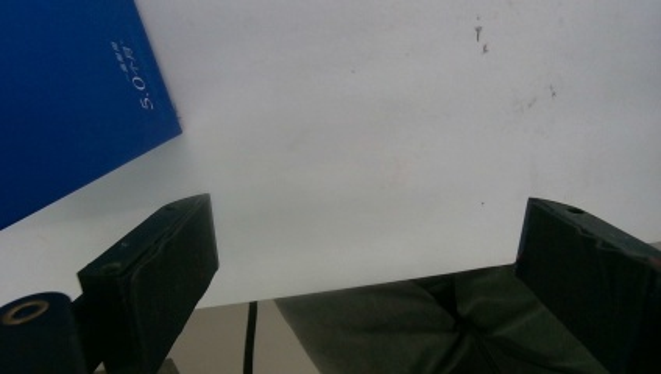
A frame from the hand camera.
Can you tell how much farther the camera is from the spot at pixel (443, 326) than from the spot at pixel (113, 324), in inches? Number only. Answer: 12.0
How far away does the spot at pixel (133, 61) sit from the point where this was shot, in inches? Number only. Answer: 6.7
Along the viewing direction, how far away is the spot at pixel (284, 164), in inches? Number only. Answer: 8.7
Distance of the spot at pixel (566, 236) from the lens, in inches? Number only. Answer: 3.0
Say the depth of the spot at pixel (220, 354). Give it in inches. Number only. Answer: 43.2
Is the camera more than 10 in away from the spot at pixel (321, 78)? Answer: no
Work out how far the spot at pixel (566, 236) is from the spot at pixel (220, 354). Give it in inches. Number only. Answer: 48.2
